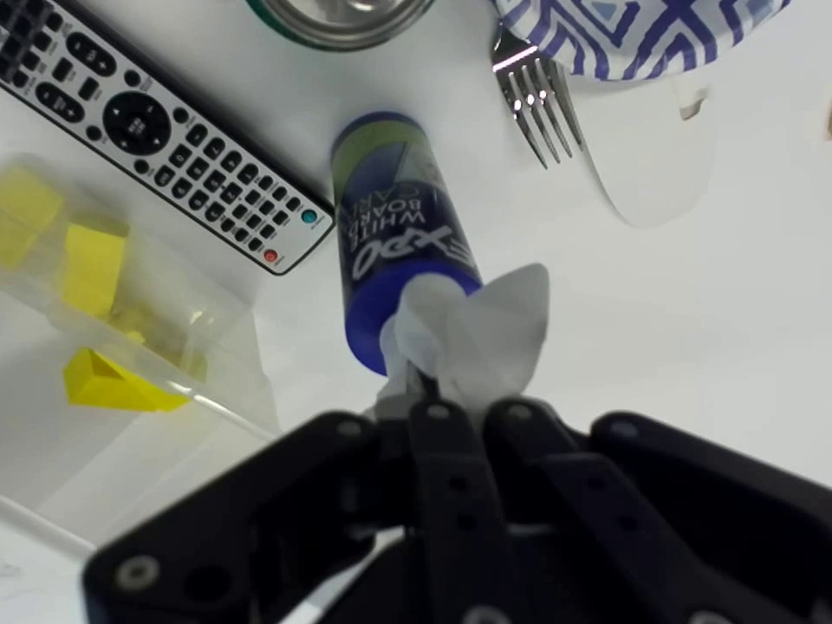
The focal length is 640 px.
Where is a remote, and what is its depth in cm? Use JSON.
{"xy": [137, 130], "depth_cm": 28.6}
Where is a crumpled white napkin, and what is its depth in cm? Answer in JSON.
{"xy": [497, 333], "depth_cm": 15.5}
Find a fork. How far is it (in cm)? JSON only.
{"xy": [538, 104], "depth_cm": 29.8}
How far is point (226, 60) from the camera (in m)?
0.289
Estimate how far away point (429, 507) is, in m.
0.092
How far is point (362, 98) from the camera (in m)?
0.301
